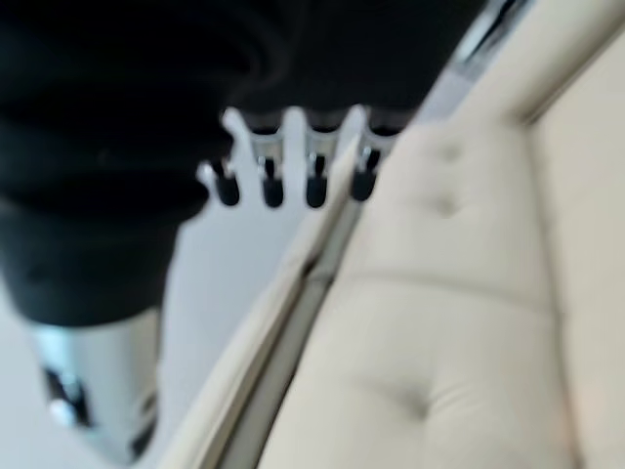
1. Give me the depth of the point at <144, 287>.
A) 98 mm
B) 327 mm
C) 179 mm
A) 98 mm
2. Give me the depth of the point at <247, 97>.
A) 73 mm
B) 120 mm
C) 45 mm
A) 73 mm
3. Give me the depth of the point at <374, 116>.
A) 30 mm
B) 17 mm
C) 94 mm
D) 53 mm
C) 94 mm
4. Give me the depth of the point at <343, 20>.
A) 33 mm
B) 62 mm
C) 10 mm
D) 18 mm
B) 62 mm
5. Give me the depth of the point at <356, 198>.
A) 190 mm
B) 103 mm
A) 190 mm
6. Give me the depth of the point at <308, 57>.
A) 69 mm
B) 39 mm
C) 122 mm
A) 69 mm
